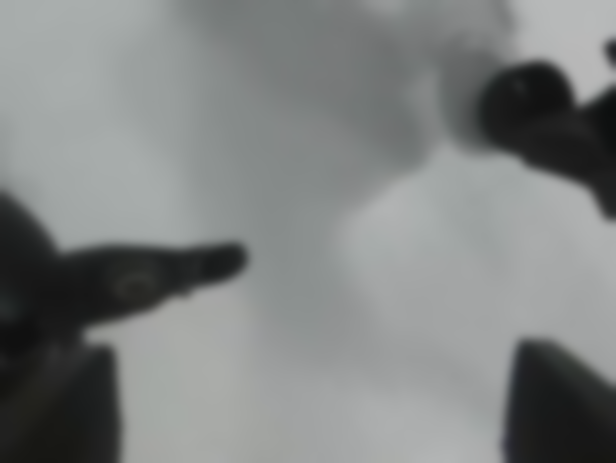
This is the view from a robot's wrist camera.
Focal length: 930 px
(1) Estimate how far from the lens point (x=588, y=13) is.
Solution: Point (x=588, y=13) appears at a camera distance of 46.2 centimetres.
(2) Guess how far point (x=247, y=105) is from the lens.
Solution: The range from the camera to point (x=247, y=105) is 37.7 centimetres.
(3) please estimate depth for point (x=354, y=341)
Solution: From where the picture was taken, point (x=354, y=341) is about 40.3 centimetres away.
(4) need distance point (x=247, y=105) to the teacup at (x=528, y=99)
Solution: The teacup at (x=528, y=99) lies at a distance from point (x=247, y=105) of about 13.1 centimetres.
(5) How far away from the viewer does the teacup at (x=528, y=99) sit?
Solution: In camera coordinates, the teacup at (x=528, y=99) has a depth of 41.9 centimetres.
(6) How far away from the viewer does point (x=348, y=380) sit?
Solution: Relative to the camera, point (x=348, y=380) sits at a depth of 40.2 centimetres.
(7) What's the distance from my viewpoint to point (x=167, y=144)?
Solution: The distance between the lens and point (x=167, y=144) is 36.1 centimetres.
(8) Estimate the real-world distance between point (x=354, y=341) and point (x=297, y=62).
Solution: Point (x=354, y=341) and point (x=297, y=62) are 12.1 centimetres apart.
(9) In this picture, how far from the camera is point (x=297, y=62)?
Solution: Point (x=297, y=62) has a depth from the camera of 38.7 centimetres.
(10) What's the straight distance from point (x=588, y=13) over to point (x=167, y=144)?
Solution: The estimated distance from point (x=167, y=144) to point (x=588, y=13) is 22.9 centimetres.
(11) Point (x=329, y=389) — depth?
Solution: From the viewpoint of this photo, point (x=329, y=389) is 39.8 centimetres away.
